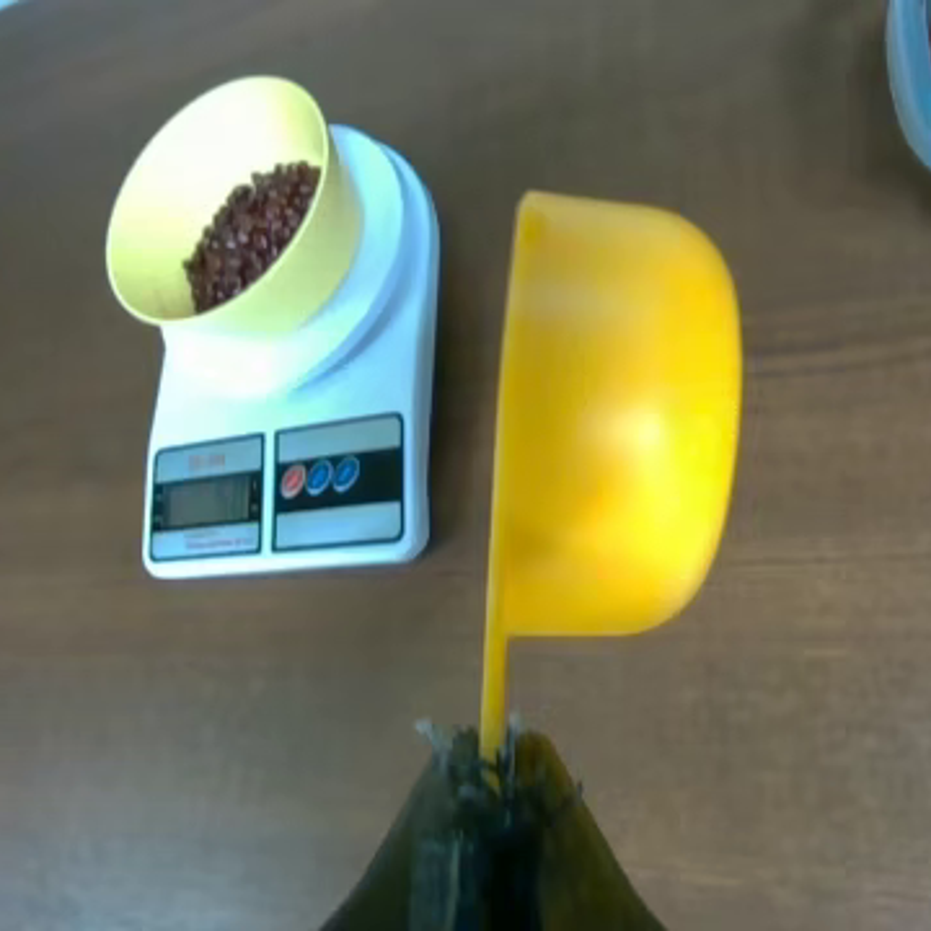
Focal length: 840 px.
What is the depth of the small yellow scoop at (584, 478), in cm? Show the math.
Real size ~ 2.9 cm
Opposite edges: (494, 473), (731, 488)
Size in pixels = sqrt((731 - 494)**2 + (488 - 473)**2) = 237 px
Depth = focal length * real size / size in pixels = 840 * 2.9 / 237 = 10.3 cm
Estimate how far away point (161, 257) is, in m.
0.40
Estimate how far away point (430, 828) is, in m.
0.07
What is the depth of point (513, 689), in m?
0.33
